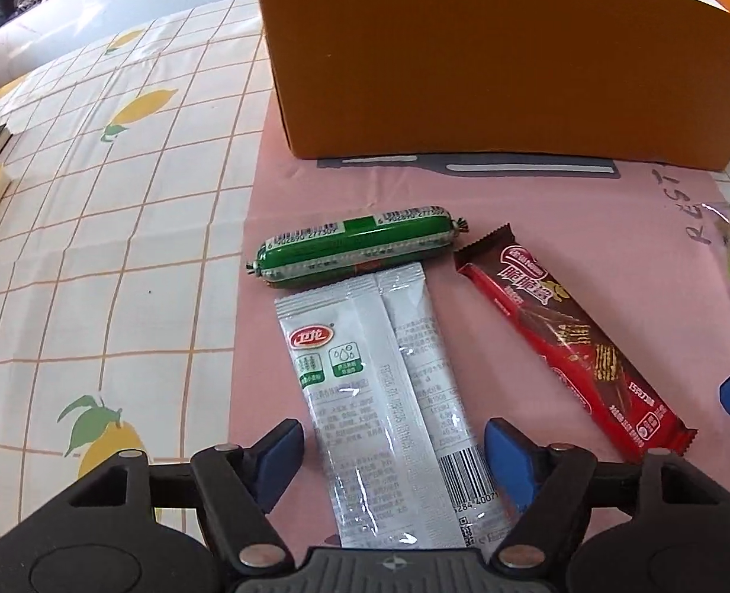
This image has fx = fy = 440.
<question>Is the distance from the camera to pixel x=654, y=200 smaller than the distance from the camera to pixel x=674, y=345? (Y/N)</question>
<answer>N.</answer>
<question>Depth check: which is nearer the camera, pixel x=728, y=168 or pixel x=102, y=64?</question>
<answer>Pixel x=728, y=168.</answer>
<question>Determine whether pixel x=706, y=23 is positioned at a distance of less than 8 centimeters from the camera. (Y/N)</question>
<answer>N.</answer>
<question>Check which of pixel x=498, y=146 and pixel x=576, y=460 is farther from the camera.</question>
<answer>Pixel x=498, y=146.</answer>
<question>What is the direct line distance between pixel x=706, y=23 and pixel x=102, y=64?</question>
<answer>About 50.0 centimeters.</answer>
